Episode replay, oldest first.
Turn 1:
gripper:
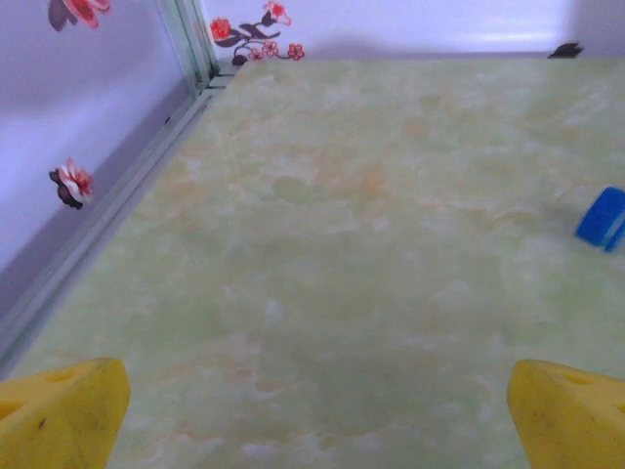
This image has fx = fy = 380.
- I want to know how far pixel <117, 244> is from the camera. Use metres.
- 0.262 m.
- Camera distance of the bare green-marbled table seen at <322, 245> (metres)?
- 0.240 m.
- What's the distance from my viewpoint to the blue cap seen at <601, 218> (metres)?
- 0.187 m.
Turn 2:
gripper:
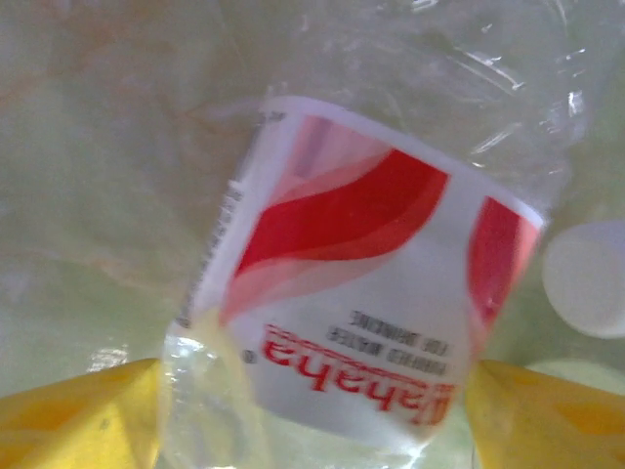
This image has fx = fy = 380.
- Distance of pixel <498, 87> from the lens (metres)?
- 0.125 m.
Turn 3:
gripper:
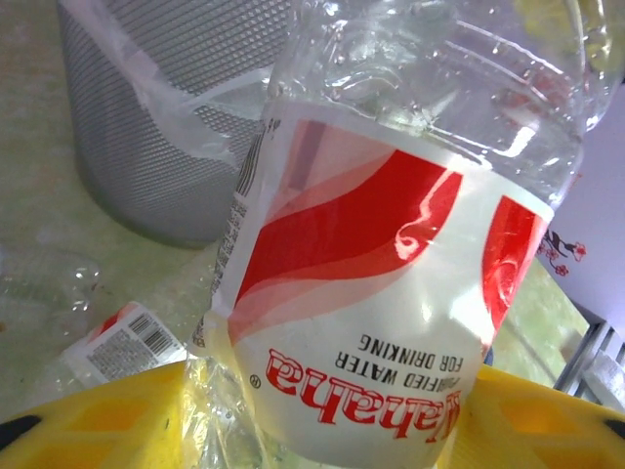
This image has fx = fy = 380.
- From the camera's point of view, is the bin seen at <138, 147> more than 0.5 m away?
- No.
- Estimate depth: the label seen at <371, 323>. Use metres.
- 0.056 m.
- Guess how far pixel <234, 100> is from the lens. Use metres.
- 0.188 m.
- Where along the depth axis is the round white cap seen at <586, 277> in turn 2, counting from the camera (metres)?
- 0.106 m.
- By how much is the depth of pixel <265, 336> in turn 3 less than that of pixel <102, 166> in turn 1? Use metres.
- 0.300 m.
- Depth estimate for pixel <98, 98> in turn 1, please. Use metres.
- 0.350 m.
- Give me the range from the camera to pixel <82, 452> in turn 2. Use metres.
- 0.060 m.
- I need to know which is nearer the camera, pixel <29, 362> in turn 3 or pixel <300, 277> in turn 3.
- Pixel <300, 277> in turn 3.
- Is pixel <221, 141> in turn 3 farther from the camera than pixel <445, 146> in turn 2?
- Yes.
